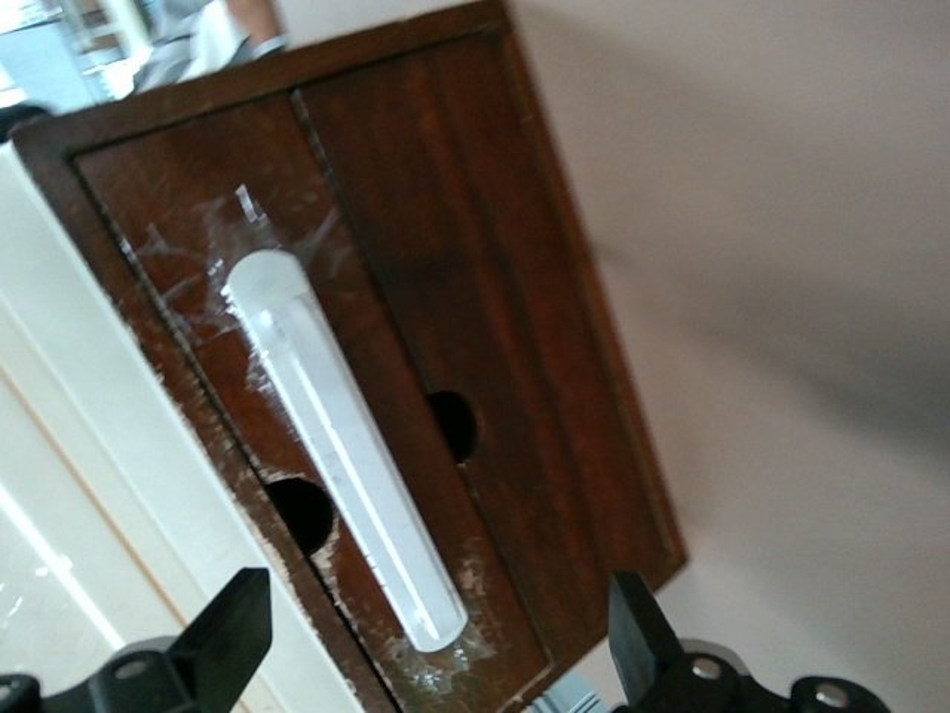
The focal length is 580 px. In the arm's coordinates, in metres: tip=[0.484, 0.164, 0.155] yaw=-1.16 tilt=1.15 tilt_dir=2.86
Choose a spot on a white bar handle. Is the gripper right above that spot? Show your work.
White bar handle: pixel (285, 326)
Spot straight below the gripper: (808, 289)
Error right in the picture ≈ -0.119 m
Error up in the picture ≈ -0.019 m
Picture right, in the arm's axes = (cos(yaw), sin(yaw)) = (cos(-1.16), sin(-1.16)) = (0.399, -0.917)
Picture up, in the arm's axes = (-sin(yaw), cos(yaw)) = (0.917, 0.399)
Move = error right × picture right + error up × picture up = -0.119 × (0.399, -0.917) + (-0.019) × (0.917, 0.399) = (-0.065, 0.102) m
Target = tip + move = (0.484, 0.164) + (-0.065, 0.102) = (0.419, 0.266) m
Length of the move = √((-0.065)² + 0.102²) = 0.121 m
Lined up (within 0.02 m)? 0.121 ≥ 0.02, so no
